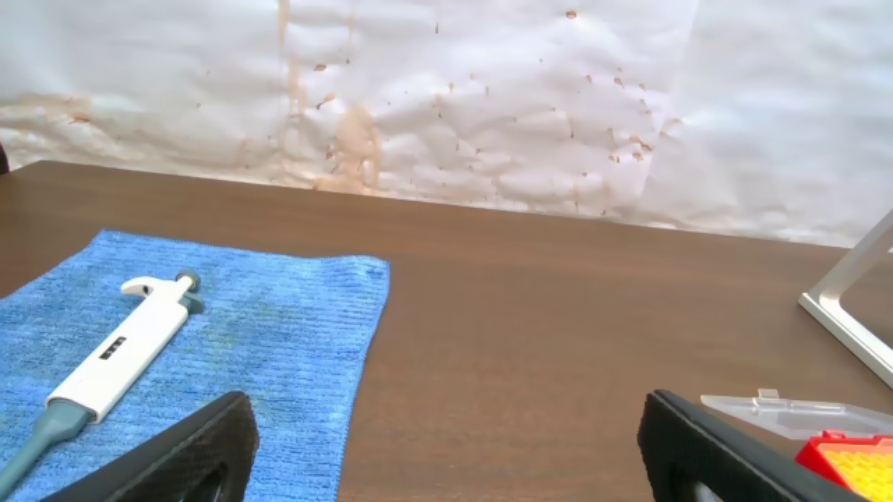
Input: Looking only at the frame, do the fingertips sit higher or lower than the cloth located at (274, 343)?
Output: lower
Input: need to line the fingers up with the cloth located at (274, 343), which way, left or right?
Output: left
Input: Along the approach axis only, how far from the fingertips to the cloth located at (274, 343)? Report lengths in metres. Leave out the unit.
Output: 0.205
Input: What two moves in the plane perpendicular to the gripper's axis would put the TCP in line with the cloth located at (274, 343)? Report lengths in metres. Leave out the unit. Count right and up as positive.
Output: (-0.141, -0.147)
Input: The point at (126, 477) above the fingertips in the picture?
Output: no
